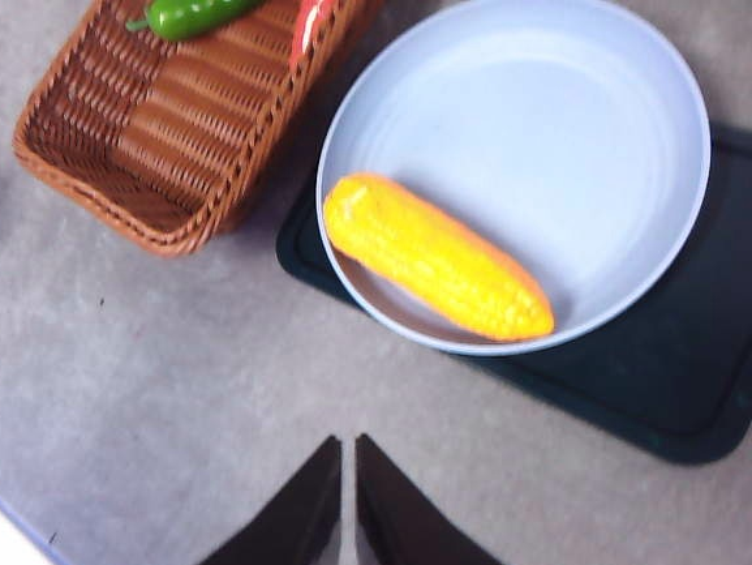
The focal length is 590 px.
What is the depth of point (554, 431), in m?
0.293
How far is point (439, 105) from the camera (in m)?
0.356
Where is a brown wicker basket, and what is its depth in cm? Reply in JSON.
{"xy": [164, 129], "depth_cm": 42.6}
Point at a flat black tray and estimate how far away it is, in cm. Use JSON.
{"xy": [674, 379], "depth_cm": 27.6}
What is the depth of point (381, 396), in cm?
32.9
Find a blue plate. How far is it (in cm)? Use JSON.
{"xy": [542, 119], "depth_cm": 33.0}
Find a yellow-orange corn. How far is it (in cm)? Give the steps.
Position in the image: (435, 255)
Edge pixels: (329, 193), (551, 332)
Span in the image = sqrt((551 - 329)^2 + (332 - 193)^2) = 262 px
True span: about 13.5 cm
Depth = focal length * true span / span in the image = 590 * 13.5 / 262 = 30.4 cm
